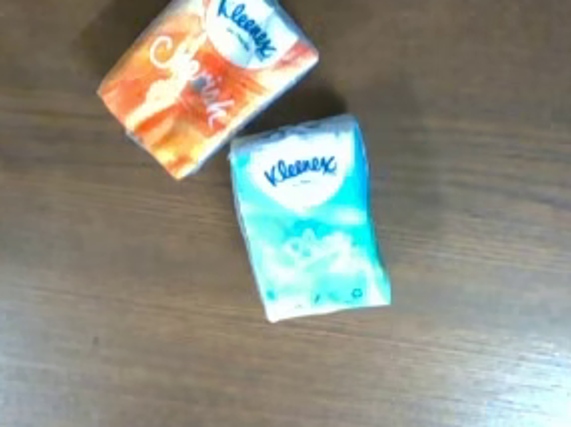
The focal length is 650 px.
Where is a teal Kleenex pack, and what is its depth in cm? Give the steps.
Location: (299, 167)
Endpoints: (291, 126), (325, 312)
Apparent span = sqrt((325 - 291)^2 + (312 - 126)^2) = 189 px
Actual span: about 7.6 cm
Distance = focal length * actual span / apparent span = 650 * 7.6 / 189 = 26.1 cm
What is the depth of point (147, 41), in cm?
25.4
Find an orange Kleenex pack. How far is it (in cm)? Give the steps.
Location: (219, 57)
Endpoints: (136, 139), (275, 0)
Apparent span = sqrt((275 - 136)^2 + (139 - 0)^2) = 197 px
Actual span: about 7.7 cm
Distance = focal length * actual span / apparent span = 650 * 7.7 / 197 = 25.4 cm
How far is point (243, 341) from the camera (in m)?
0.300
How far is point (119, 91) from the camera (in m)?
0.257
